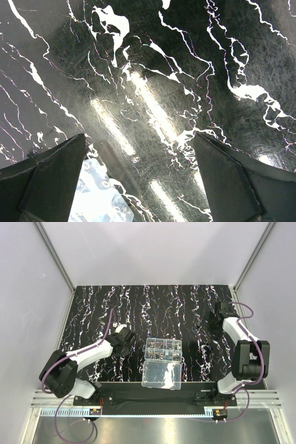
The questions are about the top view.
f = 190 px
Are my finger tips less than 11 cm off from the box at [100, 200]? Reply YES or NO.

NO.

